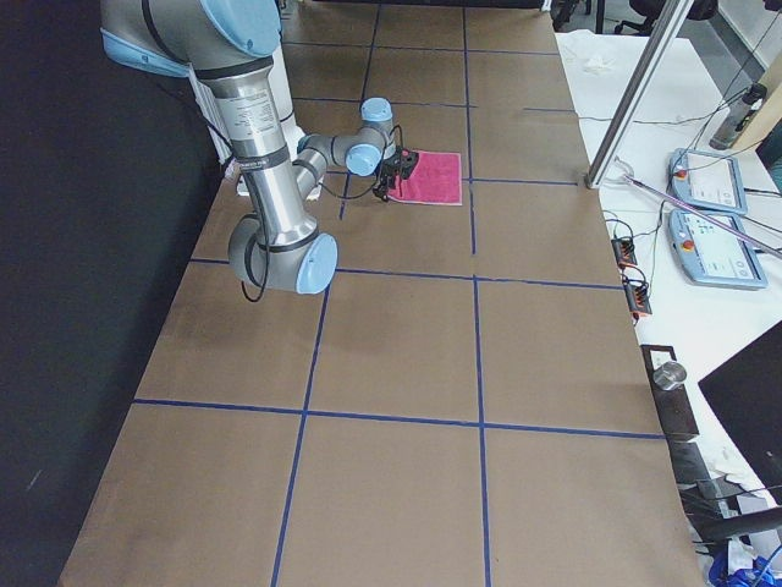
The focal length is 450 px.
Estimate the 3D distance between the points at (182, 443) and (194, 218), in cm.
78.4
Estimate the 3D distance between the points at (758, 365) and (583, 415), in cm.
34.0
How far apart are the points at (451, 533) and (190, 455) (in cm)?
57.0
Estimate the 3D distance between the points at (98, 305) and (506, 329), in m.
0.965
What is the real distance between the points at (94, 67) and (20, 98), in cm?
22.0
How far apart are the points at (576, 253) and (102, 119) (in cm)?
122.1
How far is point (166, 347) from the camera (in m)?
1.117
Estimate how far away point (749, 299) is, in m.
1.326
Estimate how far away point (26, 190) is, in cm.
77.6
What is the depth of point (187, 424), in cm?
100.7
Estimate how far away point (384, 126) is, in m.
1.123
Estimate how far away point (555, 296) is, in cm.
120.7
